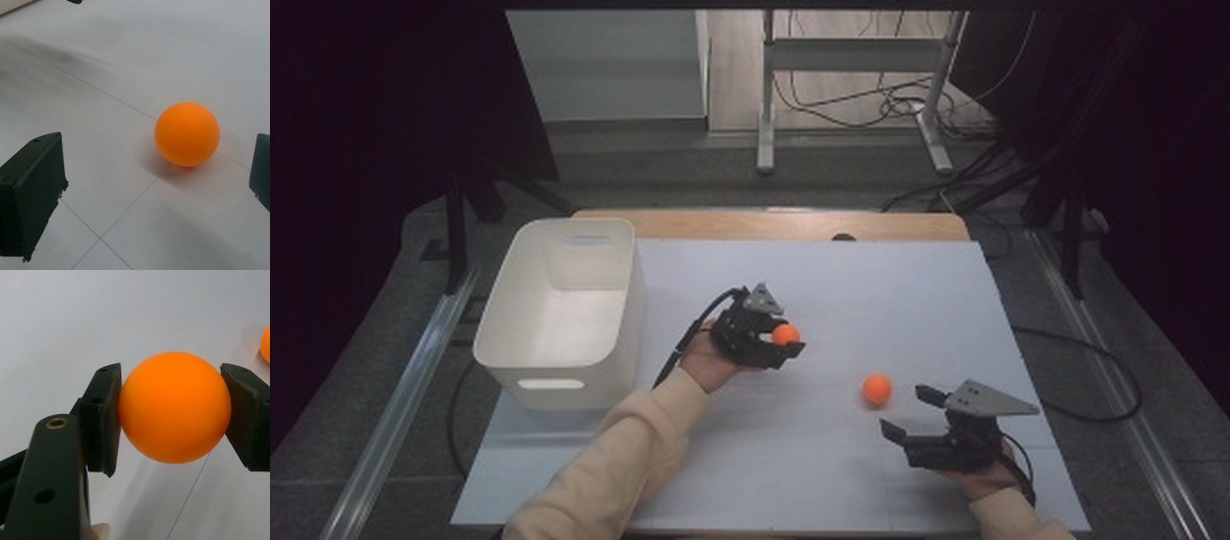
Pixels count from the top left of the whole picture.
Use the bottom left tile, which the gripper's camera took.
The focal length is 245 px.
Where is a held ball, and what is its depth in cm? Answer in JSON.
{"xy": [175, 415], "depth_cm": 7.7}
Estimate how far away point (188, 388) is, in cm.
7.9
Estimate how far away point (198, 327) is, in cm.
22.7
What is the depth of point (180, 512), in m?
0.15
